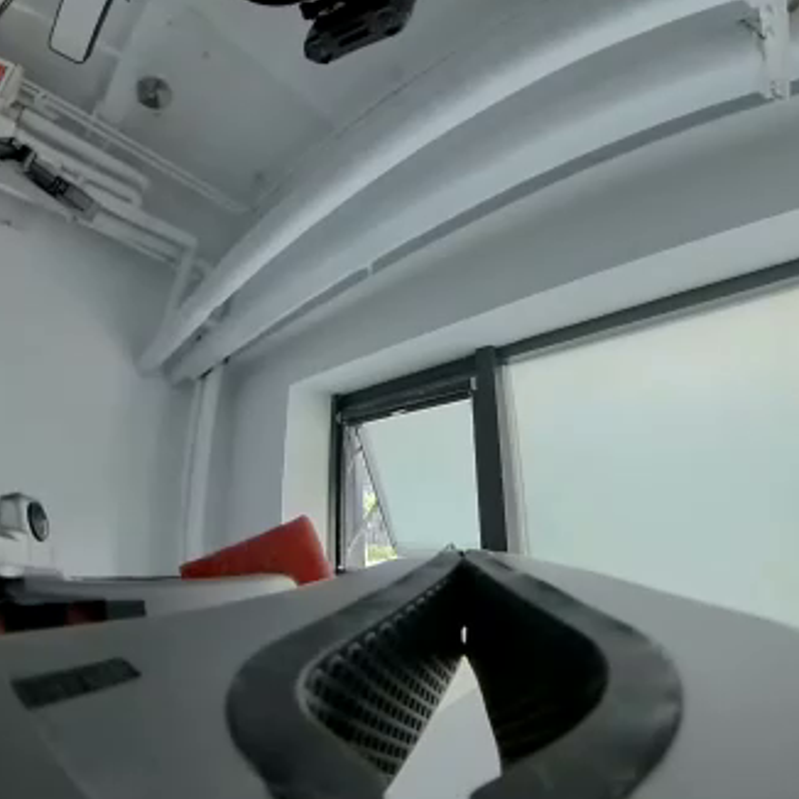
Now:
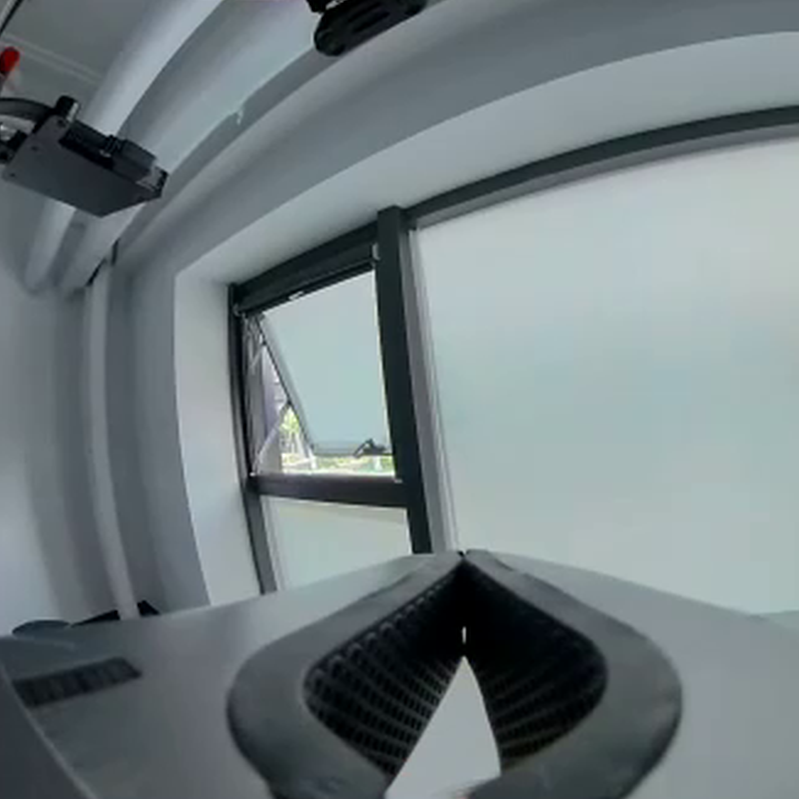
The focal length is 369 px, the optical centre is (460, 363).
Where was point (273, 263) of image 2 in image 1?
[376, 381]
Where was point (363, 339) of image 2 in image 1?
[457, 455]
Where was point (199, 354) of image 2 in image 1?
[305, 454]
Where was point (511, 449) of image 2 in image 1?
[589, 560]
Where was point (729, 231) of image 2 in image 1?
[777, 366]
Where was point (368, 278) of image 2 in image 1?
[466, 404]
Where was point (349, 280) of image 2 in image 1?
[448, 405]
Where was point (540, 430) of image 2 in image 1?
[616, 543]
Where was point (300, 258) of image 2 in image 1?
[402, 380]
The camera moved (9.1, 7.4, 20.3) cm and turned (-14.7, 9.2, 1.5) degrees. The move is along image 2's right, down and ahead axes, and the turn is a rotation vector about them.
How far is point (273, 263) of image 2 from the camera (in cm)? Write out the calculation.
In image 1: (376, 381)
Lens distortion: too large to triangulate
Estimated depth ~ 132.2 cm
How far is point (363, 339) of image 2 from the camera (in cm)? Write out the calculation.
In image 1: (457, 455)
Lens distortion: small
Without the rotation = (457, 455) rotated by (14.7, -9.2, -1.5) degrees = (399, 360)
Parallax in x = 399 - 363 = 36 px
Pixels from centre = 399 - 460 = -61 px
Depth = (focal length * move right - pixels from centre * move ahead) / parallax = (369 * 9.1 - (-61) * 20.3) / 36 = (3357.9 - (-1238.3)) / 36 = 4596.2 / 36 = 127.7 cm
